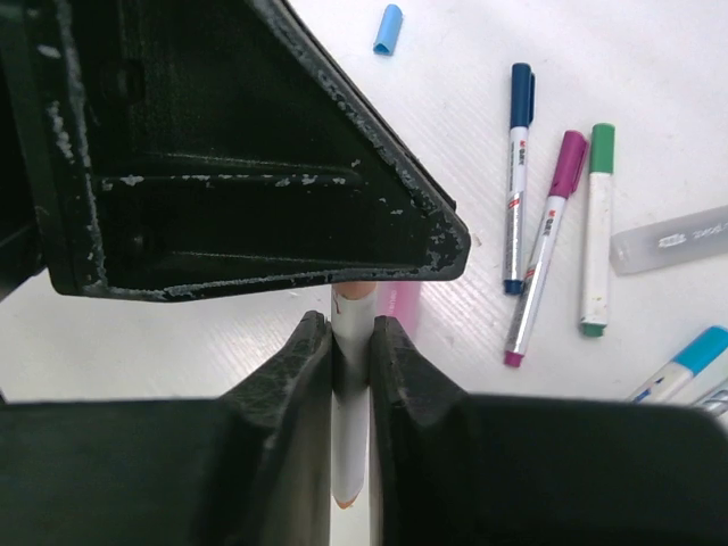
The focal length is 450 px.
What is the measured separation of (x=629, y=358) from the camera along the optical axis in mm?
242

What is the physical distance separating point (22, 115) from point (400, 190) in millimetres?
66

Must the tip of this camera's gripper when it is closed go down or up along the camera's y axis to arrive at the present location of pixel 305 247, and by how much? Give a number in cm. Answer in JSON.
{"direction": "up", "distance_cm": 2.3}

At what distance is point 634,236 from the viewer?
243 mm

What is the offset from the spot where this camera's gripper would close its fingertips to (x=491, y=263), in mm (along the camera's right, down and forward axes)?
(79, -22, 112)

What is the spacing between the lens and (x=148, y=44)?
7.5cm

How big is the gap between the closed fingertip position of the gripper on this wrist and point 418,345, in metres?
0.119

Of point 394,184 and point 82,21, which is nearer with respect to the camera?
point 82,21

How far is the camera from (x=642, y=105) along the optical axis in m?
0.263

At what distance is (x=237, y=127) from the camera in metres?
0.083

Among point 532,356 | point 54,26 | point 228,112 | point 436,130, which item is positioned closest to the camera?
point 54,26

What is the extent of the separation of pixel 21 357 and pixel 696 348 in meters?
0.413

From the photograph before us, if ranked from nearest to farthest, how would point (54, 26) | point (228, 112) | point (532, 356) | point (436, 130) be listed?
point (54, 26)
point (228, 112)
point (532, 356)
point (436, 130)

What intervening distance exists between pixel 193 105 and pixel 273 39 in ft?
0.061

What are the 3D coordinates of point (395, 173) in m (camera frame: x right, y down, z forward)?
(0.007, -0.020, 0.092)

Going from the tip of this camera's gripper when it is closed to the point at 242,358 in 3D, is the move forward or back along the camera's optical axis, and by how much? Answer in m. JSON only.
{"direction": "forward", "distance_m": 0.126}

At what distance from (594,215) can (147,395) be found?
0.949 feet

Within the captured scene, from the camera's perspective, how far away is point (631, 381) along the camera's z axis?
240mm

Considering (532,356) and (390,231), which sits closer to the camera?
(390,231)

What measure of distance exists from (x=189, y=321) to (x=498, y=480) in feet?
0.925

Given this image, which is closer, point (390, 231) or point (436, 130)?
point (390, 231)

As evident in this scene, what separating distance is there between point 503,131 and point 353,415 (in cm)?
20.5

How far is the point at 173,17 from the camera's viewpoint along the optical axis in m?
0.074

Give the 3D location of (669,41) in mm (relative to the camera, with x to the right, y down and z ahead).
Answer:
(186, -138, 267)

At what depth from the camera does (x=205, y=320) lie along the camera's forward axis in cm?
28.3

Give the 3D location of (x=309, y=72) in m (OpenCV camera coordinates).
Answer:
(-0.009, -0.036, 0.080)

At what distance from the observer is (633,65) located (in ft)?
0.879
